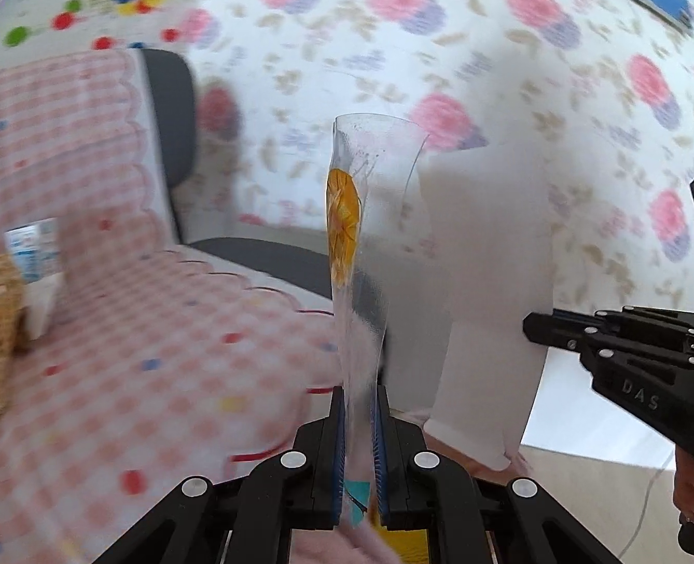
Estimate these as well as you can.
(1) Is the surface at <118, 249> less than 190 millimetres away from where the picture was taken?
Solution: no
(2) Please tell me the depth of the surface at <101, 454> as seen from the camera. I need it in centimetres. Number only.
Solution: 12.8
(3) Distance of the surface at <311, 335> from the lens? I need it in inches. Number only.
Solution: 10.6
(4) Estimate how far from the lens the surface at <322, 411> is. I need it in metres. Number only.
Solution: 0.215
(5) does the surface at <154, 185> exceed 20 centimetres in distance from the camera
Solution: yes
